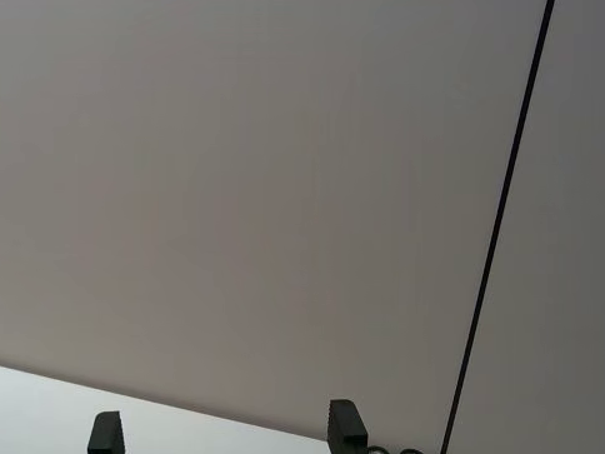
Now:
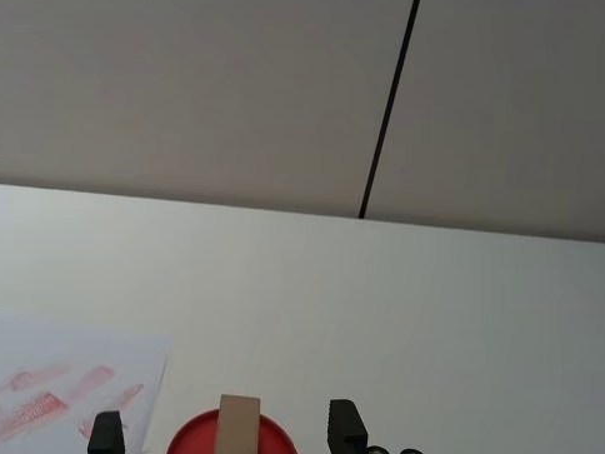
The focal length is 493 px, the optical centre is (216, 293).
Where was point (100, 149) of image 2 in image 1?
[203, 369]
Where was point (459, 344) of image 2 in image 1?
out of view
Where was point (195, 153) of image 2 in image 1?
[283, 383]
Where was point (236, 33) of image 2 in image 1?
[327, 297]
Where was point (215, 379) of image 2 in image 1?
out of view
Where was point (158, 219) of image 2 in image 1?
[244, 438]
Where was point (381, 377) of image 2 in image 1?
out of view
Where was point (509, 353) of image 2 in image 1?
out of view
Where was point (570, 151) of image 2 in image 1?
out of view
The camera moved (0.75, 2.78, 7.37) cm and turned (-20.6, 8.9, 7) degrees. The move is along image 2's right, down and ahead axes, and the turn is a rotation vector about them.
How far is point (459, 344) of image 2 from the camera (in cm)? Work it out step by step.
Match in image 1: out of view, so can't triangulate
Estimated depth ≈ 33.0 cm
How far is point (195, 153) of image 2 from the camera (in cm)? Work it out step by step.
Match in image 1: (283, 383)
Lens distortion: small
Corrected for the turn = (283, 383) rotated by (20.6, -8.9, -7) degrees = (205, 200)
Parallax in y = 200 − 153 = 47 px
Pixels from centre = 200 − 293 = -93 px
Depth = (focal length × move down − pixels from centre × move ahead) ÷ parallax = (493 × 2.78 − (-93) × 7.37) ÷ 47 = (1370.54 − (-685.41)) ÷ 47 = 2055.95 ÷ 47 = 43.7 cm
